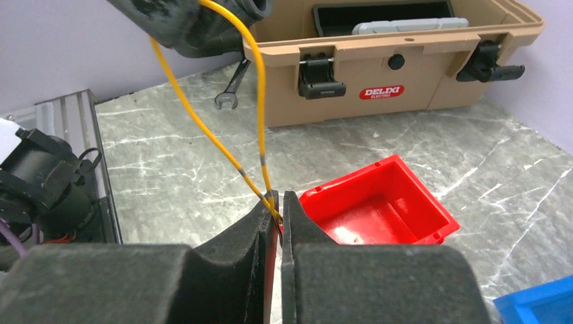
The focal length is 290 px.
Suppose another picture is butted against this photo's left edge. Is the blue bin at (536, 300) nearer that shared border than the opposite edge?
No.
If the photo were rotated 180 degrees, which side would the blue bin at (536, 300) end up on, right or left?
Left.
